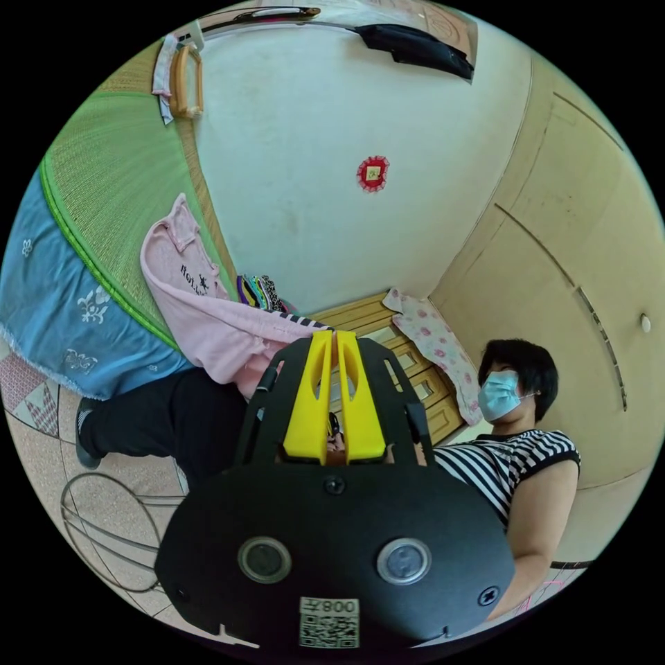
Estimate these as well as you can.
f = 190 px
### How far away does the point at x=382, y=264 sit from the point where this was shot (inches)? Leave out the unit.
87.1

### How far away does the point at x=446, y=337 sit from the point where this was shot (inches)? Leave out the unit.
96.1

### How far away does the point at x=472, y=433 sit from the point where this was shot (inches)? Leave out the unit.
73.6

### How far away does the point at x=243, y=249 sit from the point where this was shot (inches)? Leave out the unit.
50.5

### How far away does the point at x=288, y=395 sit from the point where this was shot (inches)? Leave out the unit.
3.1

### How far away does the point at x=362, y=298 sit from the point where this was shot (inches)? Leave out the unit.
106.1

